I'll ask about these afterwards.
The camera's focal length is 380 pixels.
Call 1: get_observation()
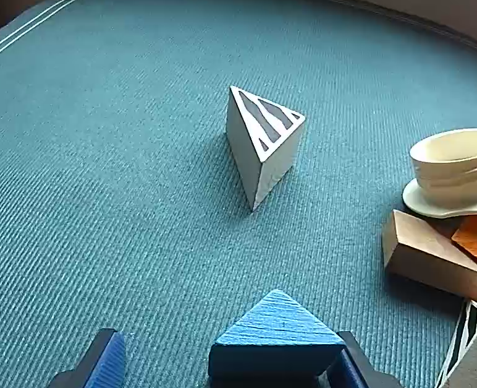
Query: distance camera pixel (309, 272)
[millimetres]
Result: 148 mm
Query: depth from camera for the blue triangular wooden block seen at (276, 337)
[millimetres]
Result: 96 mm
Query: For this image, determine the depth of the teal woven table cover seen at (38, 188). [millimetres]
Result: 165 mm
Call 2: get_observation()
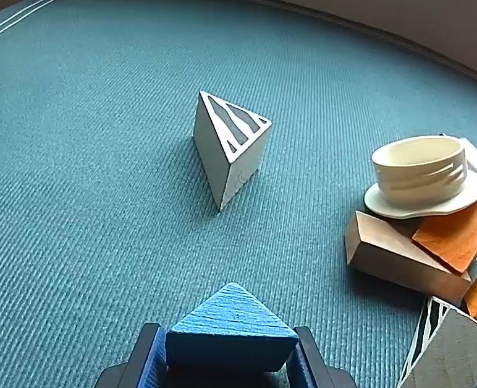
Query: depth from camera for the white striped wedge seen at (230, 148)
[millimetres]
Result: 158 mm
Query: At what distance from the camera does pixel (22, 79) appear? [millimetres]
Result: 232 mm
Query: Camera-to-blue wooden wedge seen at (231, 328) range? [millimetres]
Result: 101 mm
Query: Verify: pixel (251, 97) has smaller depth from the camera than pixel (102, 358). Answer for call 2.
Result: no
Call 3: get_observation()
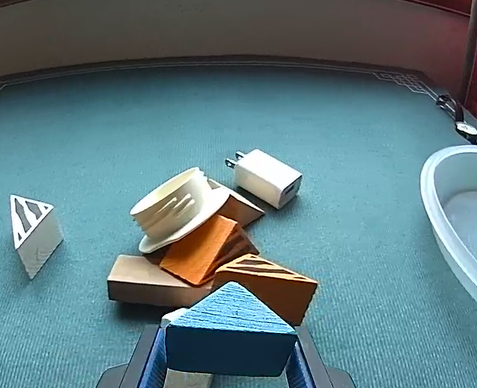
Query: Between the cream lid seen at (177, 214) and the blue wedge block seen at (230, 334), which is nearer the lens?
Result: the blue wedge block
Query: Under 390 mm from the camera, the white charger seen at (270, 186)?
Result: yes
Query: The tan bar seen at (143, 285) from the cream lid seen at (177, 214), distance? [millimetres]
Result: 43 mm
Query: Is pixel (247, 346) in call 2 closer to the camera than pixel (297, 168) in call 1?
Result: yes
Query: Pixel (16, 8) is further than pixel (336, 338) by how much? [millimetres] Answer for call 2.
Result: 201 mm
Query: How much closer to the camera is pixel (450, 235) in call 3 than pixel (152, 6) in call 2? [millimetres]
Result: 149 mm
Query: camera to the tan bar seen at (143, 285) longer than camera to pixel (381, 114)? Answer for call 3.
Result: no
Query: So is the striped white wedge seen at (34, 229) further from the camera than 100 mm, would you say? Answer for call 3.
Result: yes
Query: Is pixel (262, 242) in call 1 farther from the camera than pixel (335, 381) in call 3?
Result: yes
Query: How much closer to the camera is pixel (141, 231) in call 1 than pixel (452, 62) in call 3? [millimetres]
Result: 415 mm
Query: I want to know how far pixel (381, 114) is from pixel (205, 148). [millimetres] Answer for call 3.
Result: 224 mm
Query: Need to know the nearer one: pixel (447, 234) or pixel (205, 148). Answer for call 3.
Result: pixel (447, 234)
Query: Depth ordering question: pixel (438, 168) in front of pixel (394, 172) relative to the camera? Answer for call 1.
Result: yes
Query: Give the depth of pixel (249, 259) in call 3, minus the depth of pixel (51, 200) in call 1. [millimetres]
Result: 40 mm
